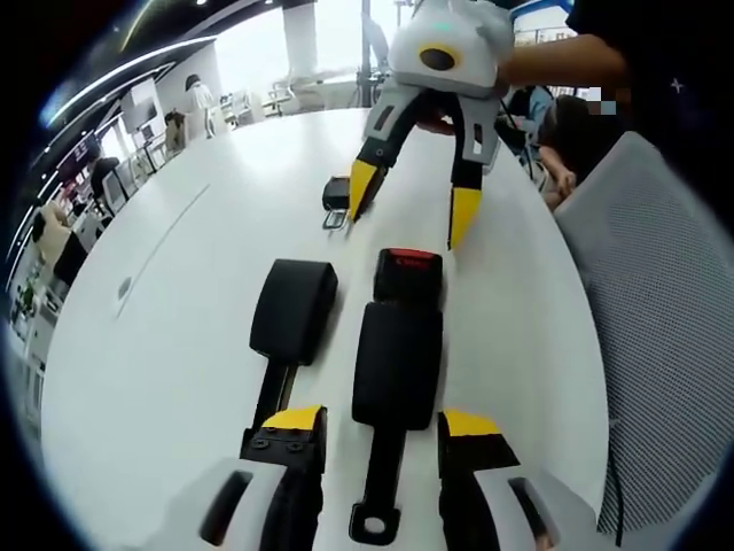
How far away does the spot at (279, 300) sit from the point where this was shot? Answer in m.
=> 0.159 m.
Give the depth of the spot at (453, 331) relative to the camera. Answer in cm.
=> 17.7 cm.
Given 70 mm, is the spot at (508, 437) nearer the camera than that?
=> No.
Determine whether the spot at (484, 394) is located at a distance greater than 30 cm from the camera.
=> No.
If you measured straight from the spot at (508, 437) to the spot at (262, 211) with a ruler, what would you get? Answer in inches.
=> 13.4 in.
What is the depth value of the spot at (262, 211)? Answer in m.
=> 0.267 m.
